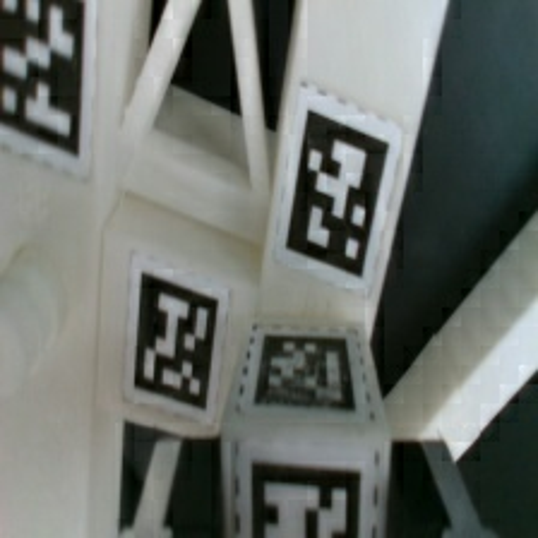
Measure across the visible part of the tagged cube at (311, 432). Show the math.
True size ~ 2.9 cm
Edge pixels: (224, 432), (387, 432)
Size in pixels = 387 - 224 = 163 px
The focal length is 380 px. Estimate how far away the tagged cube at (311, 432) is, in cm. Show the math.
Distance = focal length * true size / size in pixels = 380 * 2.9 / 163 = 6.8 cm
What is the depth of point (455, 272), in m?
0.196
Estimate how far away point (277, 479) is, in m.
0.068
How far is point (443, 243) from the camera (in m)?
0.193
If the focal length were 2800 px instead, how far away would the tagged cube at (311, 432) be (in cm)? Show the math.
Distance = focal length * true size / size in pixels = 2800 * 2.9 / 163 = 49.8 cm
